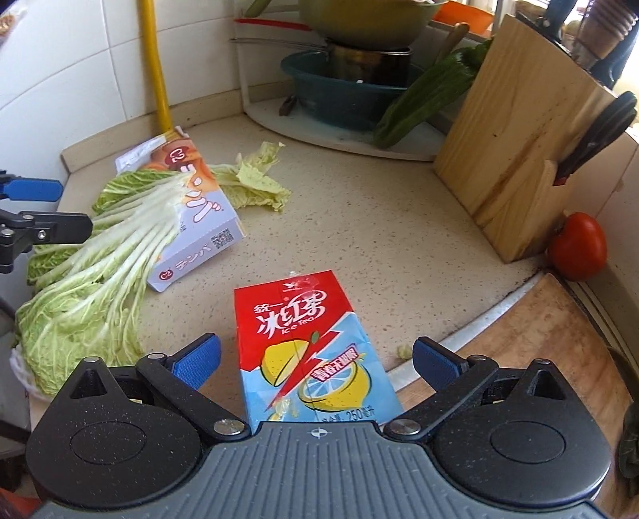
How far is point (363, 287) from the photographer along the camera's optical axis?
0.221m

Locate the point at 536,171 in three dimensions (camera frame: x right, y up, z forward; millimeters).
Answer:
(174, 77, 182)

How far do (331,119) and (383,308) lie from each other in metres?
0.258

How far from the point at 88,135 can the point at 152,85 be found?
0.126 meters

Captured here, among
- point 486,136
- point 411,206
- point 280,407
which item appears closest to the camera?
point 280,407

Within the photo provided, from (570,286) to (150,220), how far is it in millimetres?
383

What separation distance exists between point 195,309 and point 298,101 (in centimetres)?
34.3

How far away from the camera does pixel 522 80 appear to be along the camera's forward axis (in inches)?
6.26

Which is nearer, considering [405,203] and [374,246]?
[374,246]

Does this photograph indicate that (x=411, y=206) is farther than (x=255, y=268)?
Yes

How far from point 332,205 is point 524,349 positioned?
0.677ft

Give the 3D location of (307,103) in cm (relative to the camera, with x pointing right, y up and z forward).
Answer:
(-1.4, 21.8, 35.3)

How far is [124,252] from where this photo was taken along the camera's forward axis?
0.189m

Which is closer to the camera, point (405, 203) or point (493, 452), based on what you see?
point (493, 452)

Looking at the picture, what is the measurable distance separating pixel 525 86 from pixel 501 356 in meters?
0.206

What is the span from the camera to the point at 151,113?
0.347 metres

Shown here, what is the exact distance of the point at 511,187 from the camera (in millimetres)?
213

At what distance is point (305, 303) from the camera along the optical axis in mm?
161

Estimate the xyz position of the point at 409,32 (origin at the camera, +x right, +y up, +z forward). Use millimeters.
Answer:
(104, 270, 249)

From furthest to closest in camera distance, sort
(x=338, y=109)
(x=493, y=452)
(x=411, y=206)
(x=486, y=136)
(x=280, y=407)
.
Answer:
(x=338, y=109)
(x=411, y=206)
(x=486, y=136)
(x=280, y=407)
(x=493, y=452)

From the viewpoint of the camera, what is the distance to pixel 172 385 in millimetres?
67

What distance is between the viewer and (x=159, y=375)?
0.070 meters

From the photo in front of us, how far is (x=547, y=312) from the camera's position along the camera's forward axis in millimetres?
182
